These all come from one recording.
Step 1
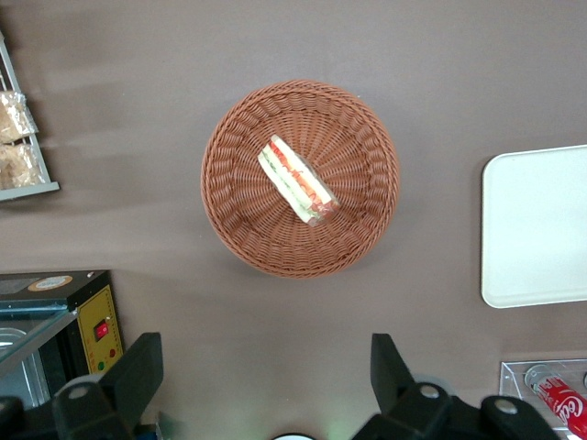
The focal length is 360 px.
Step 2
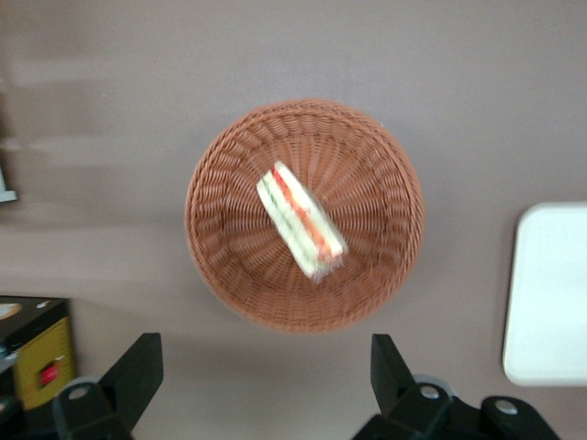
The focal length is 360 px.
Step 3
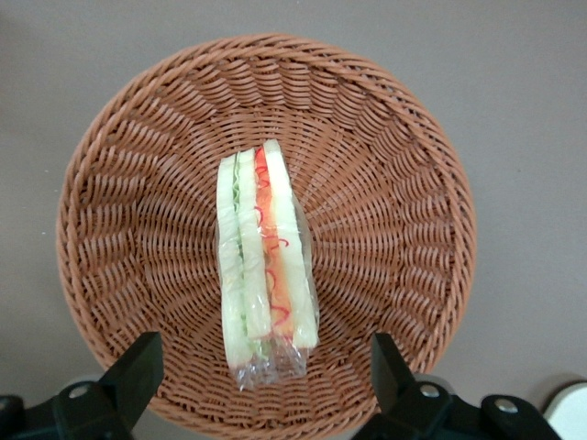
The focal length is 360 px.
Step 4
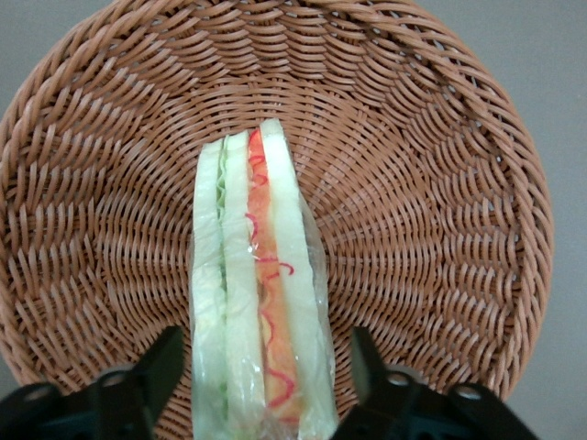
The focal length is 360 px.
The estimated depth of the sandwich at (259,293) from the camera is 5.3 in.
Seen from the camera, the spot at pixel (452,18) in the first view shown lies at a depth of 20.4 in.
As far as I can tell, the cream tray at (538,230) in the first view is 23.1 in from the camera.
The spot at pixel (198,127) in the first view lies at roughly 22.2 in from the camera.
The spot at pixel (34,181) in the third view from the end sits 19.4 in from the camera.
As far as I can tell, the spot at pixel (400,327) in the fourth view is 9.0 in from the camera.
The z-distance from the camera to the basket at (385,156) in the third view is 10.8 in.
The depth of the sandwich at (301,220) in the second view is 15.5 in.
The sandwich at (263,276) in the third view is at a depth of 7.7 in.
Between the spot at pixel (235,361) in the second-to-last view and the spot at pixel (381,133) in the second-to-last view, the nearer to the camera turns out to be the spot at pixel (235,361) in the second-to-last view.
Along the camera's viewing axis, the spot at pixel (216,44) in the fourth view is 7.2 in out.
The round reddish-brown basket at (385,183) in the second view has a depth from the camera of 18.1 in.
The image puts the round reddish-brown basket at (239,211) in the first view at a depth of 22.9 in.
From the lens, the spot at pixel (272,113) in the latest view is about 8.2 in away.
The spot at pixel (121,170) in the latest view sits 8.4 in from the camera.
